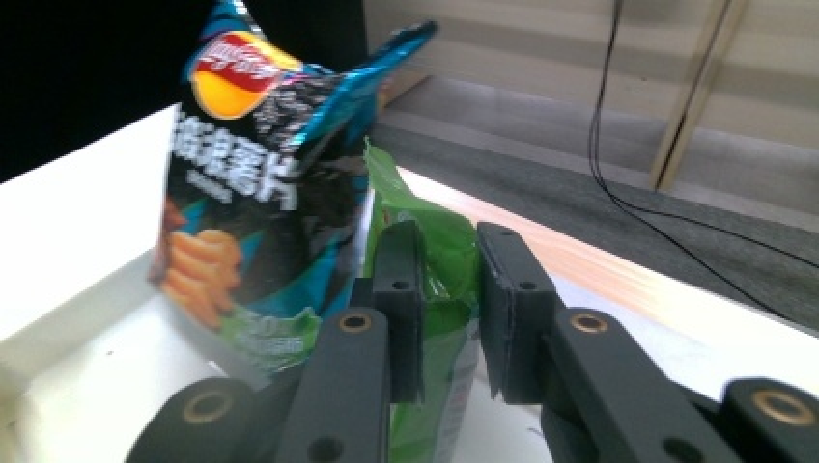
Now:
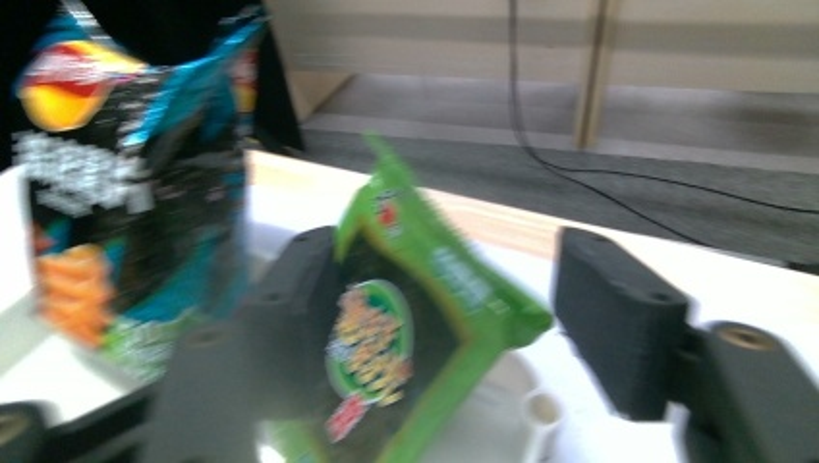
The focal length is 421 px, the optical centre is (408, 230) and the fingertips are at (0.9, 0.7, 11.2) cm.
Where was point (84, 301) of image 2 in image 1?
[206, 283]
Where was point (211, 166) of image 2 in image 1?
[345, 170]
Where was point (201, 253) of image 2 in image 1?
[327, 255]
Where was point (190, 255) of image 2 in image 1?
[318, 256]
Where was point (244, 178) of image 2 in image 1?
[368, 183]
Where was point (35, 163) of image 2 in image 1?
[191, 143]
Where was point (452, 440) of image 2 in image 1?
out of view
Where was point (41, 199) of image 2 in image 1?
[191, 178]
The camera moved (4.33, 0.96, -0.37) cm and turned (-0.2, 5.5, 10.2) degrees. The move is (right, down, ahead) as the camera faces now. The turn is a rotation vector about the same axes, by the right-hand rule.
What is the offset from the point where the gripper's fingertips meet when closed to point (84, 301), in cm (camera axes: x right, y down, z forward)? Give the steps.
Same point in image 1: (206, 283)
Lens distortion: small
With the camera's turn undone = (206, 283) rotated by (0.2, -5.5, -10.2) degrees = (168, 325)
Shift in x = 168 - 84 = 84 px
Pixels from centre = 168 - 408 = -240 px
Depth = (focal length × move right - pixels from centre × move ahead) / shift = (421 × 4.33 - (-240) × (-0.37)) / 84 = (1822.93 - 88.8) / 84 = 1734.13 / 84 = 20.6 cm
Right of the camera ≈ -16.1 cm
Down from the camera ≈ 3.5 cm
Offset = (right, down, depth) - fingertips = (-16.1, 3.5, 20.6) - (0.9, 0.7, 11.2) = (-17.0, 2.8, 9.4) cm
Between the fingers? no
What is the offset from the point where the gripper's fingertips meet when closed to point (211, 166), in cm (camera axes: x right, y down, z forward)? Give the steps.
Same point in image 1: (345, 170)
Lens distortion: small
With the camera's turn undone = (345, 170) rotated by (0.2, -5.5, -10.2) degrees = (293, 183)
Shift in x = 293 - 211 = 82 px
Pixels from centre = 293 - 408 = -115 px
Depth = (focal length × move right - pixels from centre × move ahead) / shift = (421 × 4.33 - (-115) × (-0.37)) / 82 = (1822.93 - 42.55) / 82 = 1780.38 / 82 = 21.7 cm
Right of the camera = (x - centre x) × depth / focal length = (211 - 408) × 21.7 / 421 = -10.2 cm
Down from the camera = (y - centre y) × depth / focal length = (166 - 230) × 21.7 / 421 = -3.3 cm
Offset = (right, down, depth) - fingertips = (-10.2, -3.3, 21.7) - (0.9, 0.7, 11.2) = (-11.1, -4.0, 10.5) cm
Between the fingers? no
